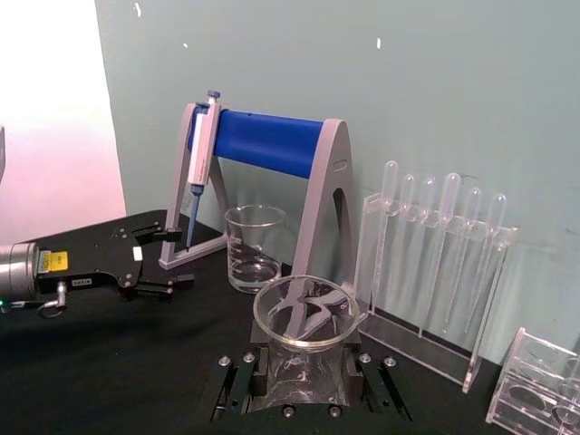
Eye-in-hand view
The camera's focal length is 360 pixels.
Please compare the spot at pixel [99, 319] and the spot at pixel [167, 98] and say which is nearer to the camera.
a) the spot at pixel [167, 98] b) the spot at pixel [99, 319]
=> b)
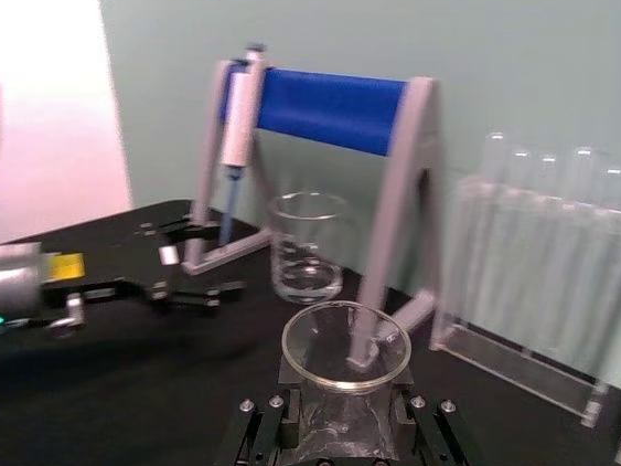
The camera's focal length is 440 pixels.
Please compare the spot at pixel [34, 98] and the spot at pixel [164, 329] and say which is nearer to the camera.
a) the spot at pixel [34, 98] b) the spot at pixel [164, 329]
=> b)
